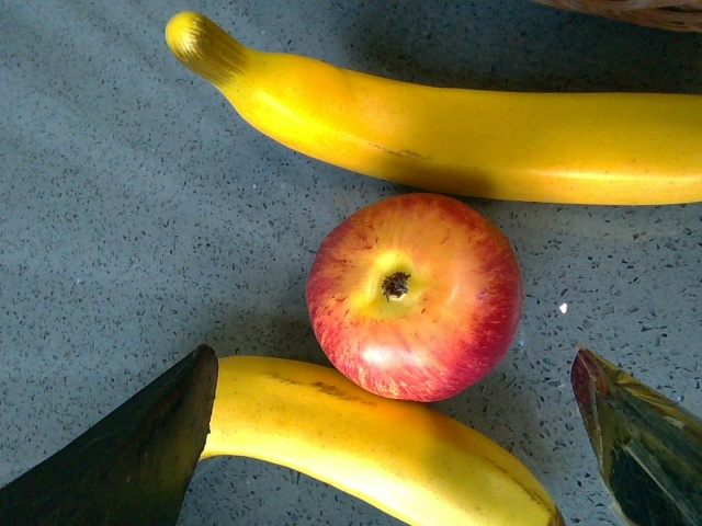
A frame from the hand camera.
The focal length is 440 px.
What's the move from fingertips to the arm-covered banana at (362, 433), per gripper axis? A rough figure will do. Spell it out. zero centimetres to the left; five centimetres down; two centimetres forward
